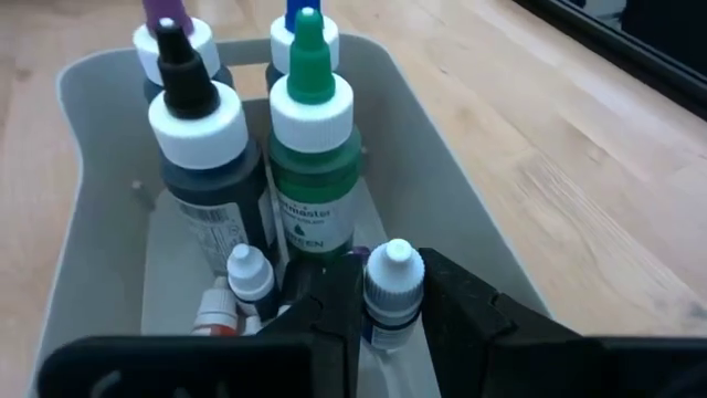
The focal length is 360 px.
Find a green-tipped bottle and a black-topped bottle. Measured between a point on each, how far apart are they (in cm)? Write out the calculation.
Green-tipped bottle: pixel (315, 142), depth ≈ 11.5 cm
Black-topped bottle: pixel (214, 178), depth ≈ 11.6 cm
Offset across the image ≈ 3.5 cm
Depth offset = 11.6 - 11.5 = 0.1 cm
Total distance = sqrt(offset across the image^2 + depth offset^2) = sqrt(3.5^2 + 0.1^2) = 3.5 cm
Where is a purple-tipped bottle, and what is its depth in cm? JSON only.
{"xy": [192, 23], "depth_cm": 12.9}
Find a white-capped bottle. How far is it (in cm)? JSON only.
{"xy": [393, 274], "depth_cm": 8.9}
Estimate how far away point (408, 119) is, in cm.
15.5
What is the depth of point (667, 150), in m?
0.267
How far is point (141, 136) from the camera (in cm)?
17.0
